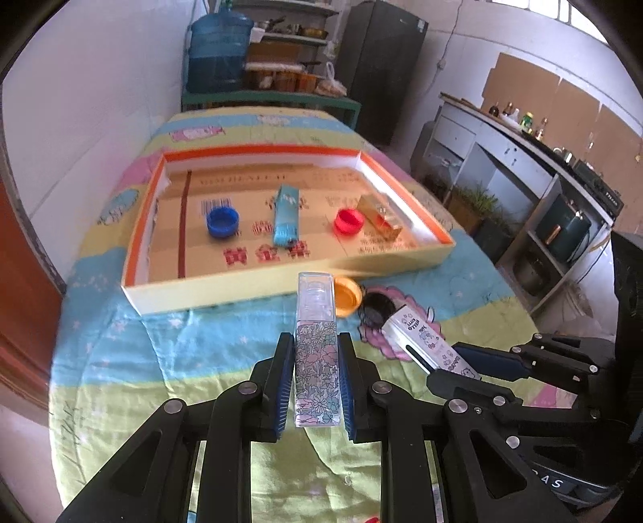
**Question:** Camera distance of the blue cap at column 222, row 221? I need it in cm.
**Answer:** 21.6 cm.

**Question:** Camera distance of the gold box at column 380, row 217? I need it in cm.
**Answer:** 26.3 cm.

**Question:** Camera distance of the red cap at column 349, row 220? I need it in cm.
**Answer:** 26.3 cm.

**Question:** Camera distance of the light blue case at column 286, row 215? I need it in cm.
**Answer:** 23.1 cm.

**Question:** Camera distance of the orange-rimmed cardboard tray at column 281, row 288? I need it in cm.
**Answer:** 18.2 cm.

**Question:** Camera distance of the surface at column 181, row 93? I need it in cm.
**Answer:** 67.0 cm.

